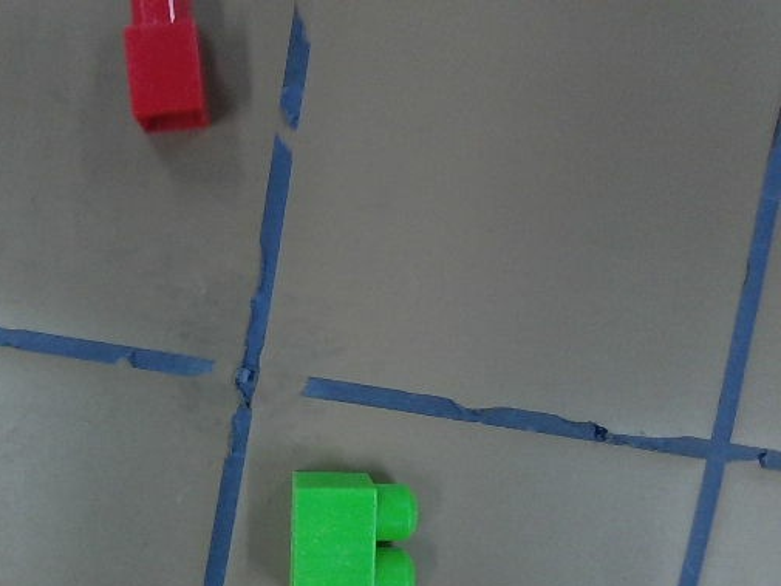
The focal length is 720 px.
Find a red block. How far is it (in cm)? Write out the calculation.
Pixel: (160, 37)
Endpoints: (128, 68), (199, 59)
Apparent size = sqrt((199 - 128)^2 + (68 - 59)^2) = 72 px
Real size ≈ 3.0 cm
Distance = focal length * real size / apparent size = 720 * 3.0 / 72 = 30.0 cm
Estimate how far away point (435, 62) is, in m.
0.334
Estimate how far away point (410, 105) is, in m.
0.336
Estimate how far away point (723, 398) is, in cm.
35.4
